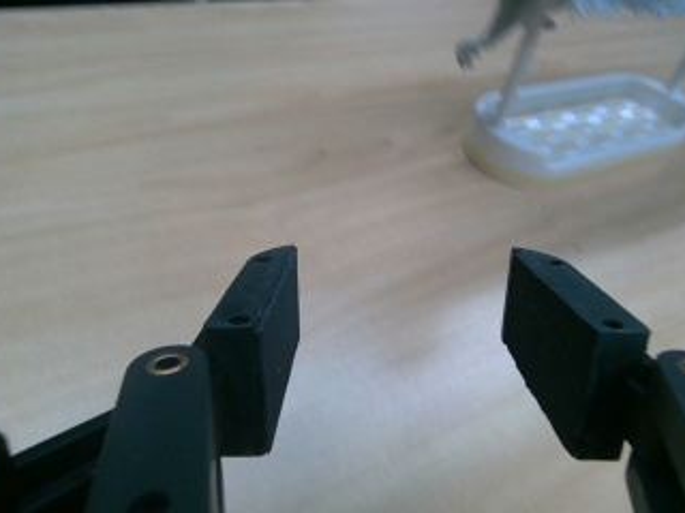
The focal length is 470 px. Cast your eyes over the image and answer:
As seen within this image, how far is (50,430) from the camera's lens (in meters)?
0.15

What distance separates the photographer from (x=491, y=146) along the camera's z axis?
25.6 centimetres

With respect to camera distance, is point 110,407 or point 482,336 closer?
point 110,407

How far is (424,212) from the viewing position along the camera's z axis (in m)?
0.24

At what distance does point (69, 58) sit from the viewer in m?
0.32

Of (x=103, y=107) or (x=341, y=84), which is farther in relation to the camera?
(x=341, y=84)

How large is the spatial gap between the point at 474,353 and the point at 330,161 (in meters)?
0.14

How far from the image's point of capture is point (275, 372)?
0.268ft

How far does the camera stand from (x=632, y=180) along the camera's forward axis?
0.28 metres

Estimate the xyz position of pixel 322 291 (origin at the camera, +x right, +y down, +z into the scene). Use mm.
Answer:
(-8, 15, 199)

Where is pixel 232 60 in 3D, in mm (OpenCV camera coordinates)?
(-79, -141, 336)

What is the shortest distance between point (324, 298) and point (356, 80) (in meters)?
0.20

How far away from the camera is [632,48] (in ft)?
1.44

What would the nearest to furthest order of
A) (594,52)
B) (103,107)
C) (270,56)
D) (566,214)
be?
(566,214) → (103,107) → (270,56) → (594,52)

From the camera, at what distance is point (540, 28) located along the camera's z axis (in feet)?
0.71

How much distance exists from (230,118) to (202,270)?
122mm

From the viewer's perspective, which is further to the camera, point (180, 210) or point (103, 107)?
point (103, 107)

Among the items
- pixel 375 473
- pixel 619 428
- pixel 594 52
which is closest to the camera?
pixel 619 428

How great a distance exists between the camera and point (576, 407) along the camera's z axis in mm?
73

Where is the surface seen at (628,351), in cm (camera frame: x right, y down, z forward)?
(4.3, 1.4, 6.8)

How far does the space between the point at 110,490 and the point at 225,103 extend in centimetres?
27.9

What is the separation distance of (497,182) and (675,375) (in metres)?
0.22

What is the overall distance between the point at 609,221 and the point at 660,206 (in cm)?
4.3
